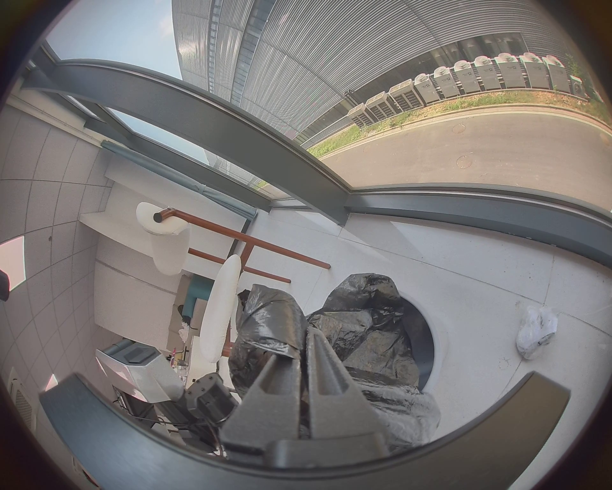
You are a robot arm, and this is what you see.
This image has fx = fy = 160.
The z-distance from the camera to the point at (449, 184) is 37.4 centimeters.
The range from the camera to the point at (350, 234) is 74.8 centimeters.
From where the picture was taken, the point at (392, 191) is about 55.8 centimeters away.
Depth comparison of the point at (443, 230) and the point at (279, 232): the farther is the point at (279, 232).
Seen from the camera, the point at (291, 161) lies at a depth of 61.2 centimeters.
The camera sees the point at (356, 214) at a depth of 75.6 centimeters.
